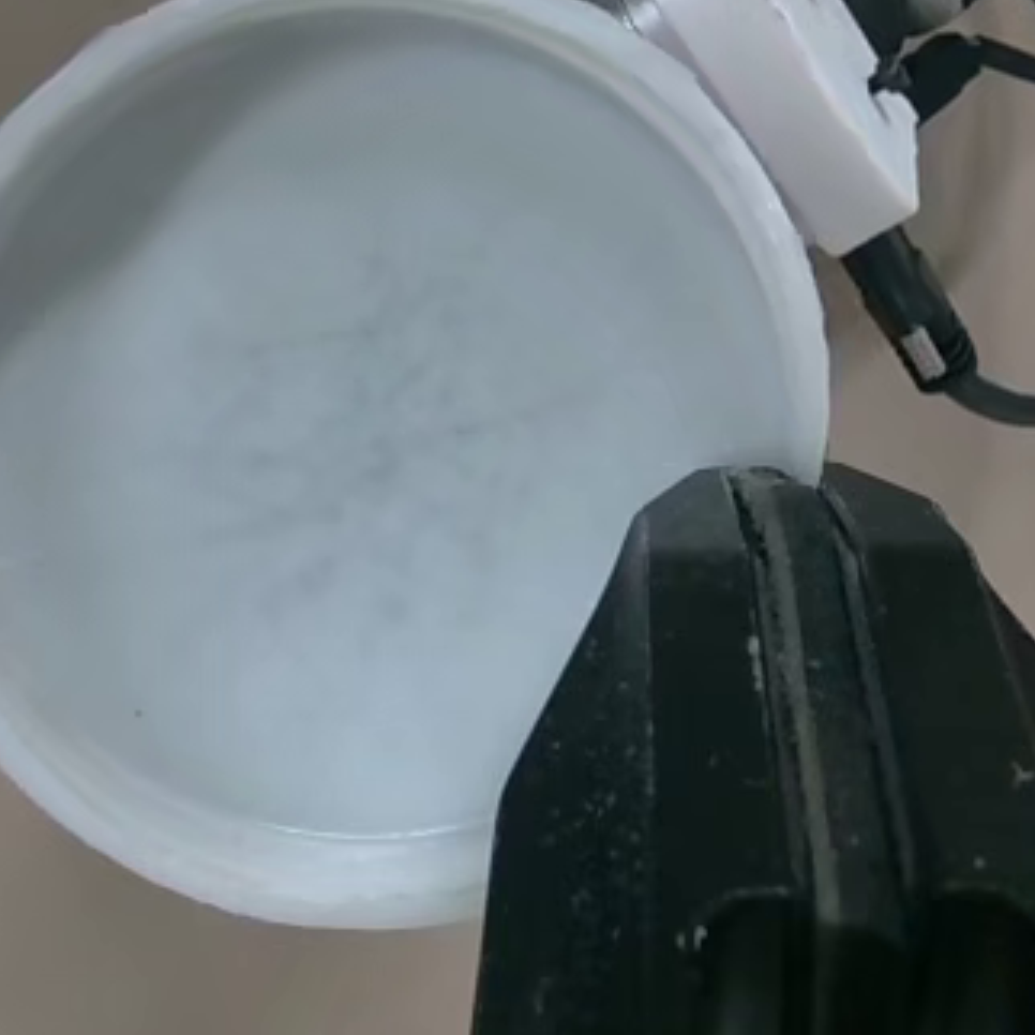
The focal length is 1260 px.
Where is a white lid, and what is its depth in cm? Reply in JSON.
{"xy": [310, 339], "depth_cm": 10.6}
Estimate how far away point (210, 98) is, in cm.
9.4
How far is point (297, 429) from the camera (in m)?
0.107
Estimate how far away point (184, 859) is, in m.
0.096
